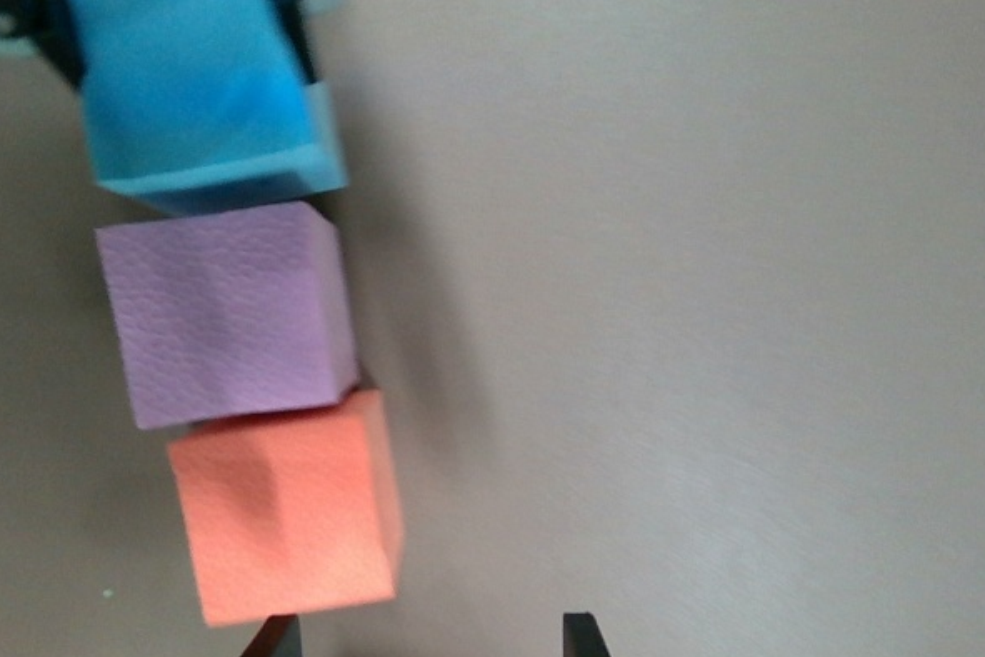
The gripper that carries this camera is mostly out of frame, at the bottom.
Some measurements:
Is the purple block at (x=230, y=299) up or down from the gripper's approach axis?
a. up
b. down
a
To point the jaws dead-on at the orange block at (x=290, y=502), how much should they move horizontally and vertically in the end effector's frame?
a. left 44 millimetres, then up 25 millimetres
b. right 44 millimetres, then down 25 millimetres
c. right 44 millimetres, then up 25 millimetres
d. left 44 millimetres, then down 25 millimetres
a
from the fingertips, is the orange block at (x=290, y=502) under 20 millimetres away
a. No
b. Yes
a
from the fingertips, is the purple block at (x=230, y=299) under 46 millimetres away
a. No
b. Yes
a
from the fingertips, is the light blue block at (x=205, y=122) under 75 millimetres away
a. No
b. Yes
a
